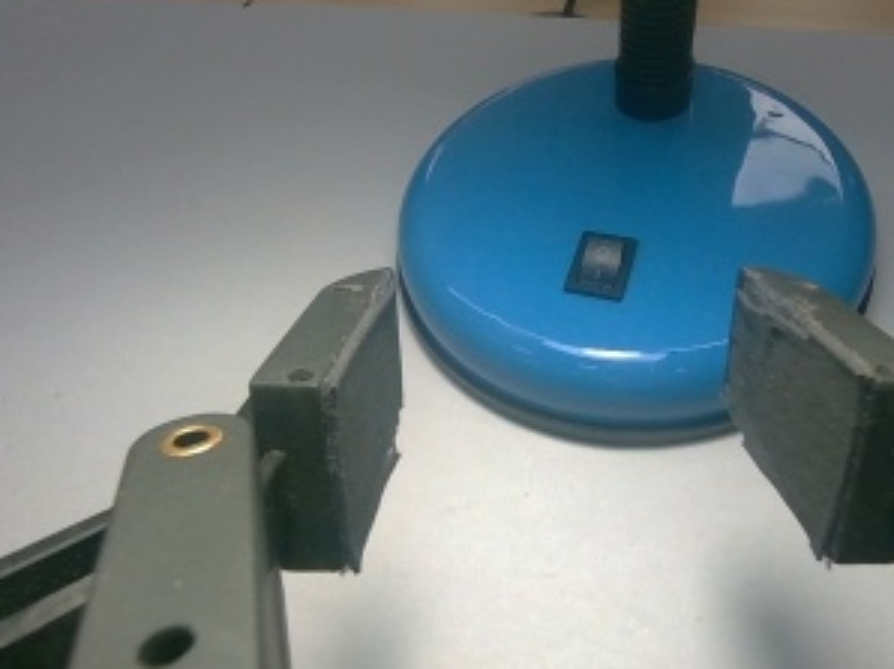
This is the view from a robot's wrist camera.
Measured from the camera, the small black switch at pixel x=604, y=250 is 17.4 cm away.
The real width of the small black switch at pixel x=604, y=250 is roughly 1.4 cm.
